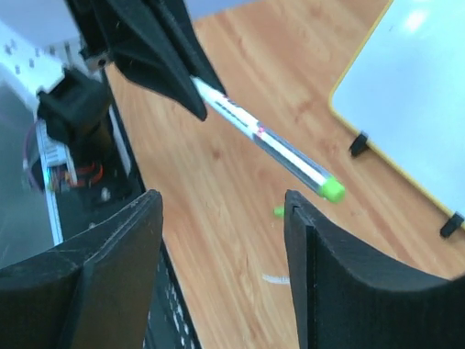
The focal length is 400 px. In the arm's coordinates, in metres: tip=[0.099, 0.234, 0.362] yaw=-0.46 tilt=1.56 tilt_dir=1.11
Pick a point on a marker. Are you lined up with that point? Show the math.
Marker: at (308, 171)
Going straight down, the gripper lands: below the picture
Error right in the picture ~ 0.036 m
Error up in the picture ~ 0.022 m
Picture right, in the arm's axes = (cos(yaw), sin(yaw)) = (cos(-0.46), sin(-0.46)) = (0.896, -0.444)
Picture up, in the arm's axes = (-sin(yaw), cos(yaw)) = (0.444, 0.896)
Move = error right * picture right + error up * picture up = 0.036 * (0.896, -0.444) + 0.022 * (0.444, 0.896) = (0.042, 0.004) m
Goal = tip + move = (0.099, 0.234) + (0.042, 0.004) = (0.141, 0.238) m
Distance to move = sqrt(0.042**2 + 0.004**2) = 0.042 m
Lined up (within 0.02 m)? 0.042 >= 0.02, so no
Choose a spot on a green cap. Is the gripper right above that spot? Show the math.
Green cap: at (332, 189)
Going straight down, the gripper lands: below the picture
Error right in the picture ~ 0.045 m
Error up in the picture ~ 0.013 m
Picture right, in the arm's axes = (cos(yaw), sin(yaw)) = (cos(-0.46), sin(-0.46)) = (0.896, -0.444)
Picture up, in the arm's axes = (-sin(yaw), cos(yaw)) = (0.444, 0.896)
Move = error right * picture right + error up * picture up = 0.045 * (0.896, -0.444) + 0.013 * (0.444, 0.896) = (0.046, -0.008) m
Goal = tip + move = (0.099, 0.234) + (0.046, -0.008) = (0.145, 0.226) m
Distance to move = sqrt(0.046**2 + (-0.008)**2) = 0.047 m
Lined up (within 0.02 m)? 0.047 >= 0.02, so no
